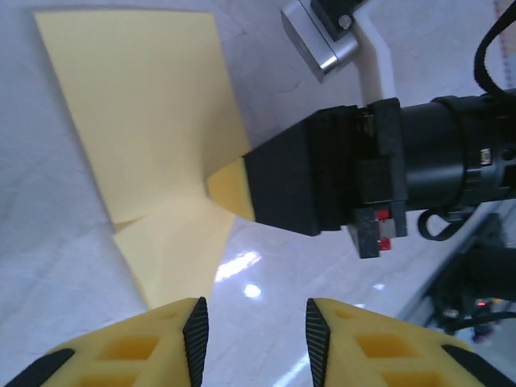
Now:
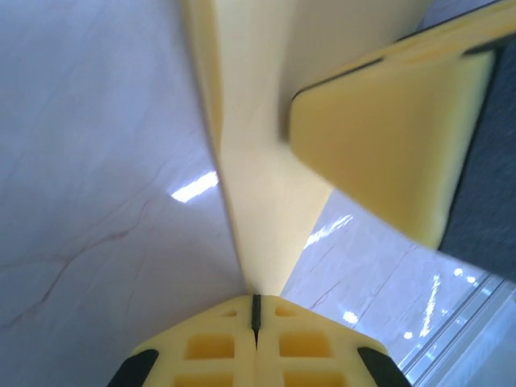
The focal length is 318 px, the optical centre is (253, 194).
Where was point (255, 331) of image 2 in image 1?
on the gripper
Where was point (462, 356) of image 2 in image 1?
out of view
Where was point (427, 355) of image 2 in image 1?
out of view
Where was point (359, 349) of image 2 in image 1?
on the gripper
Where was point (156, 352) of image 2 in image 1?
on the gripper
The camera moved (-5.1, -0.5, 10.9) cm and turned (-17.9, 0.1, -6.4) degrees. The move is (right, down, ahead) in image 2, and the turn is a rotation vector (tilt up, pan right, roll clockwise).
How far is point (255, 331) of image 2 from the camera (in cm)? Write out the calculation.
In image 1: it moves with the camera, so can't triangulate
Estimated depth ≈ 6.9 cm
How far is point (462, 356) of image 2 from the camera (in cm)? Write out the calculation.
In image 1: out of view, so can't triangulate
Estimated depth ≈ 24.6 cm
